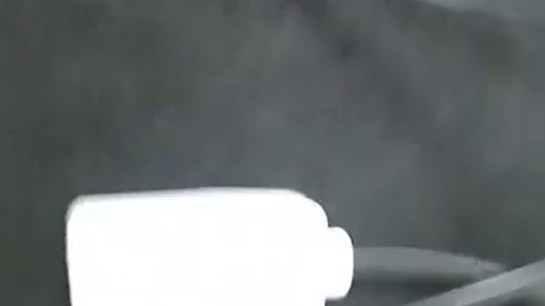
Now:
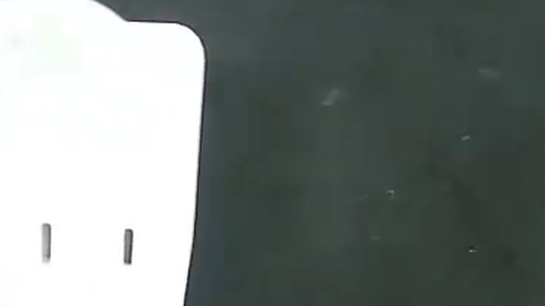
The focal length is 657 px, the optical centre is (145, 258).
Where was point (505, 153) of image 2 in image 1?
out of view
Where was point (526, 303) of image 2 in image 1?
out of view
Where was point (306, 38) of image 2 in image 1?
out of view
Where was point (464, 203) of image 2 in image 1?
out of view
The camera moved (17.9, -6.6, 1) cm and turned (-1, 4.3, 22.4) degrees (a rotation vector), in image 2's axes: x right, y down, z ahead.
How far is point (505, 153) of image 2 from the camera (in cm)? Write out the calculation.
Match in image 1: out of view, so can't triangulate
Estimated depth ≈ 17.8 cm
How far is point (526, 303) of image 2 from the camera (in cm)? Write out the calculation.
Match in image 1: out of view, so can't triangulate
Estimated depth ≈ 18.4 cm
